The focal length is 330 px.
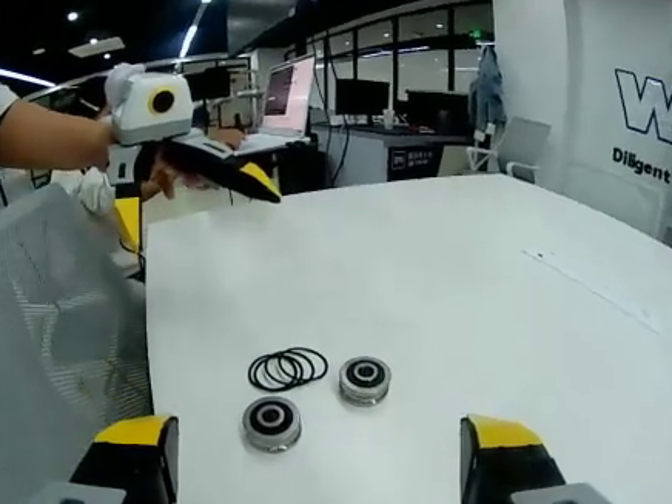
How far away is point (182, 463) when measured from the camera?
17.6 cm

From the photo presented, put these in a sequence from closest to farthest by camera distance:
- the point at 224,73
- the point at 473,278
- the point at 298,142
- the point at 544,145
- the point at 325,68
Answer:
1. the point at 473,278
2. the point at 298,142
3. the point at 544,145
4. the point at 224,73
5. the point at 325,68

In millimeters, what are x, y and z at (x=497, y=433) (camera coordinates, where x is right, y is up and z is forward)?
(75, -81, 119)

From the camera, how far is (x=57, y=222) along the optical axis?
0.250 meters

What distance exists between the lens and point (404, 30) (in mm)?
3393

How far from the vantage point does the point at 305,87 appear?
76.1 cm

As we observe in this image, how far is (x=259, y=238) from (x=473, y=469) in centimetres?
47.3

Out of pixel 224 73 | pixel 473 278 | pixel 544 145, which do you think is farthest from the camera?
pixel 224 73

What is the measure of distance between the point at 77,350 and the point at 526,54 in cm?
271.3

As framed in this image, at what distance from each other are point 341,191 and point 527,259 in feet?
1.463

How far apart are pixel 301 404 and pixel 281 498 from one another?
8.3cm

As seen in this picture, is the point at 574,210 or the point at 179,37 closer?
the point at 574,210

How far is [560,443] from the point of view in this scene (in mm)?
185

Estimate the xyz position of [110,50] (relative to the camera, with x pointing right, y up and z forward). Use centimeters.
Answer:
(-313.0, 298.6, 316.8)

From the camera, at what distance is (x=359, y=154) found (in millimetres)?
2262

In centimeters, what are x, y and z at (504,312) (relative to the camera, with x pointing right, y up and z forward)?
(20.3, -6.9, 35.0)

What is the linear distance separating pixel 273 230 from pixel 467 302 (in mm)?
338

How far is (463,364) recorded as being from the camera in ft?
0.910

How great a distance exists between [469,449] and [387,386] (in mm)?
122

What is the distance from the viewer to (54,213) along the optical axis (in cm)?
25.1

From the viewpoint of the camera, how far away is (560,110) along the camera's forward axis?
5.630ft

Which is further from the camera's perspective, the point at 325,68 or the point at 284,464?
the point at 325,68
